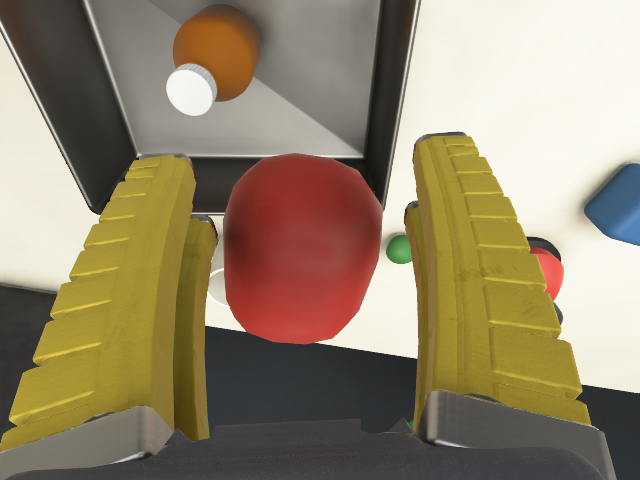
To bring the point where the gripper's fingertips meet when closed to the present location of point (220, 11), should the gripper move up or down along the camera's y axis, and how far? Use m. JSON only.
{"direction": "up", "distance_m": 0.180}

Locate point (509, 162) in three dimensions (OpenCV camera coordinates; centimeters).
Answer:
(25.0, -10.2, 46.4)

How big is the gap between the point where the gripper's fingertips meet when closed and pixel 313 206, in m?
0.006

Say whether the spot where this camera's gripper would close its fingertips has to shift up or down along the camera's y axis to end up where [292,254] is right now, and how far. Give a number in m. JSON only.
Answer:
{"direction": "down", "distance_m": 0.024}

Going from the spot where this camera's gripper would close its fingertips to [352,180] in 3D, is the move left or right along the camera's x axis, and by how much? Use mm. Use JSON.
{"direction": "right", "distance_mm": 21}

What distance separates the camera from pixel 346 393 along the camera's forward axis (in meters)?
1.436

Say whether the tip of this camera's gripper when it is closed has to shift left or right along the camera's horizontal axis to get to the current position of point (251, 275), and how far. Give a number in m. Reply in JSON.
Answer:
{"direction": "left", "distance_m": 0.025}

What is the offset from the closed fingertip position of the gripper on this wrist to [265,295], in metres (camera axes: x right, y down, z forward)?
(-0.020, 0.044, 0.018)

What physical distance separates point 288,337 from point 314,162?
0.092 m

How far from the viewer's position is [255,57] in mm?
321

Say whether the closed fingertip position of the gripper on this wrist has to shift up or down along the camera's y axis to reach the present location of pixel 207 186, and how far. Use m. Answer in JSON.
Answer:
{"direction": "up", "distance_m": 0.042}

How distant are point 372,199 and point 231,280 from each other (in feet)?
0.260

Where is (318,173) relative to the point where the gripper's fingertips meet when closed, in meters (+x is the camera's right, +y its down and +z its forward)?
(0.005, -0.011, 0.012)

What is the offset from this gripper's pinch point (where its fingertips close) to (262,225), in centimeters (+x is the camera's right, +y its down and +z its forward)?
(-1.8, 1.2, 0.2)

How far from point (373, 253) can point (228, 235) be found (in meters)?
0.067

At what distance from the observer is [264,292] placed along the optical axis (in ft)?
0.534

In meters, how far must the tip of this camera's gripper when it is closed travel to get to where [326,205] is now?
0.010

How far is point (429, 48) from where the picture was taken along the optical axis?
37.3cm

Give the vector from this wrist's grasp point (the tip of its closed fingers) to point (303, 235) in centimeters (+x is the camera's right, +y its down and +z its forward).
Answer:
(-0.1, 1.6, 0.1)

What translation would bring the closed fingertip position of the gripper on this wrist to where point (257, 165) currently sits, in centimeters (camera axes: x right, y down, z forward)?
(-2.4, -1.7, 2.3)
